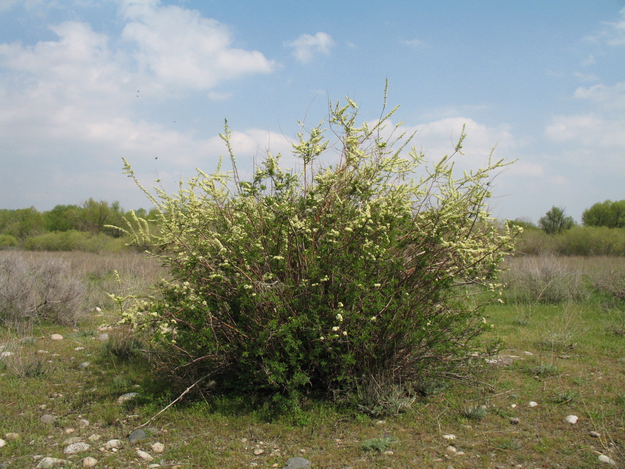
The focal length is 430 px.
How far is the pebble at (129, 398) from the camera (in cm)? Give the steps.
Edge pixels: (117, 401), (138, 393)
Physical span: about 22.7 cm
Span in the image = sqrt((138 - 117)^2 + (401 - 393)^2) = 22 px
Depth = focal length * physical span / span in the image = 430 * 22.7 / 22 = 443.7 cm
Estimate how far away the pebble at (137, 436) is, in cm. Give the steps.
Edge pixels: (128, 440), (145, 433)
Physical span: about 15.0 cm
Span in the image = sqrt((145 - 128)^2 + (440 - 433)^2) = 18 px
Depth = focal length * physical span / span in the image = 430 * 15.0 / 18 = 358.3 cm
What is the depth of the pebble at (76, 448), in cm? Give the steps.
Edge pixels: (63, 451), (89, 444)
Physical span: about 20.8 cm
Span in the image = sqrt((89 - 63)^2 + (451 - 444)^2) = 27 px
Depth = focal length * physical span / span in the image = 430 * 20.8 / 27 = 331.3 cm
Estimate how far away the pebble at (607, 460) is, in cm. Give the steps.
Edge pixels: (597, 457), (615, 462)
Physical span: about 13.1 cm
Span in the image = sqrt((615 - 597)^2 + (462 - 457)^2) = 19 px
Depth = focal length * physical span / span in the image = 430 * 13.1 / 19 = 296.5 cm
